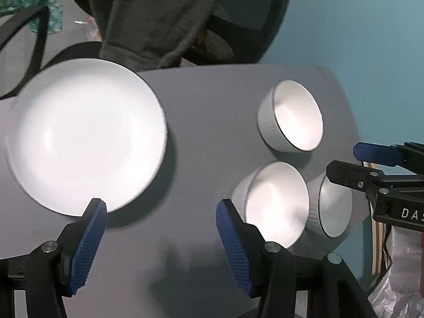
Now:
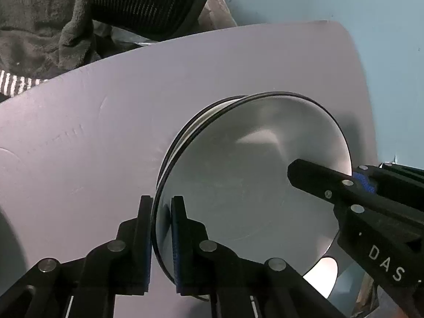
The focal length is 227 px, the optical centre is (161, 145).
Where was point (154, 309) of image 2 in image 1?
hidden
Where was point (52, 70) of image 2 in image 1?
hidden
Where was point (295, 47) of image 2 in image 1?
[306, 79]
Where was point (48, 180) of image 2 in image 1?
[194, 114]
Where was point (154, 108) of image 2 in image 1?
[246, 93]
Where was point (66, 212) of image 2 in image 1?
[202, 134]
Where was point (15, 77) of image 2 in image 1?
hidden
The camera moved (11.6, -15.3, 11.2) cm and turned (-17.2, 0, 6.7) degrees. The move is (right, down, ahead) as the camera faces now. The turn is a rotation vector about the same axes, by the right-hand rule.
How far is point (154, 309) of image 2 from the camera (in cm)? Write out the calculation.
In image 1: hidden, so can't triangulate
Depth ≈ 16.9 cm
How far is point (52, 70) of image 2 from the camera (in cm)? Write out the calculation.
In image 1: hidden, so can't triangulate
Depth ≈ 31.0 cm
